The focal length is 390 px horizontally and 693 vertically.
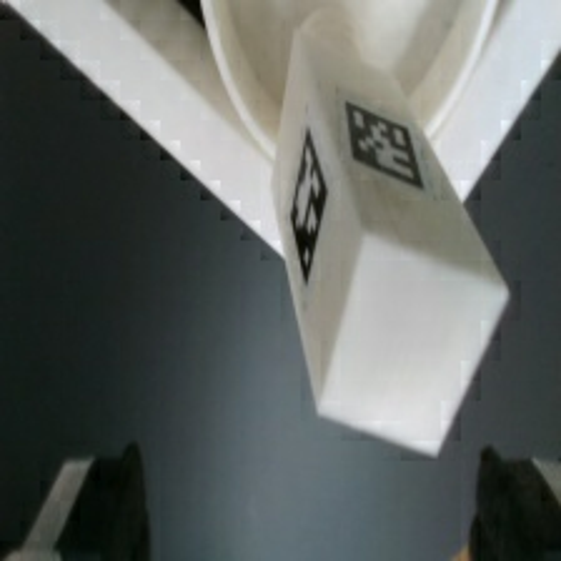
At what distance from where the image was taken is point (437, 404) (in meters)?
0.106

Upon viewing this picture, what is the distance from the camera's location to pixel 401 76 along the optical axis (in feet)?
0.540

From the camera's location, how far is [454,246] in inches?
3.72

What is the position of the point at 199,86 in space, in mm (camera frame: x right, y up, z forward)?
(-33, 42, 154)

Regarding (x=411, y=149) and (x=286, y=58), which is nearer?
(x=411, y=149)

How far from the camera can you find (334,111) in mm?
113

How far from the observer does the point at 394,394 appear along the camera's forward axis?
0.105 metres

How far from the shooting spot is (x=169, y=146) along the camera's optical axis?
6.34 inches

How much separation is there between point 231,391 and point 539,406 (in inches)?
7.55

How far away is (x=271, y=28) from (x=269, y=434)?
16.1 centimetres

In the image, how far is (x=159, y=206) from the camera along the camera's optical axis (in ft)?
0.689

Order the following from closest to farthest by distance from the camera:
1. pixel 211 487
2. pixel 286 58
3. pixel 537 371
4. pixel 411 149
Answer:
pixel 411 149
pixel 286 58
pixel 537 371
pixel 211 487

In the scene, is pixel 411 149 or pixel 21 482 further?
pixel 21 482

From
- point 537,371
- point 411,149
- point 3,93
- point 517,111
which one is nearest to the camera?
point 411,149

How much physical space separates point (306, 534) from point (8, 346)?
22.3 centimetres

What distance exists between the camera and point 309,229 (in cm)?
11.8

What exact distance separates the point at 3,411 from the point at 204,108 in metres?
0.231

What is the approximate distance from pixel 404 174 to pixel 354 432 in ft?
0.576

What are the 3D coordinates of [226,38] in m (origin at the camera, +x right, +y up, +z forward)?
(-0.022, 0.051, 0.152)

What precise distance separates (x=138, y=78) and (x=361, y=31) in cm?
8.8

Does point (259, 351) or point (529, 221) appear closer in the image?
point (529, 221)

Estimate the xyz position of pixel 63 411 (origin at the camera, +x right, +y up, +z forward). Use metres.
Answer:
(-0.154, -0.054, 0.278)

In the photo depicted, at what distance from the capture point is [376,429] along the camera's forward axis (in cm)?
11.0
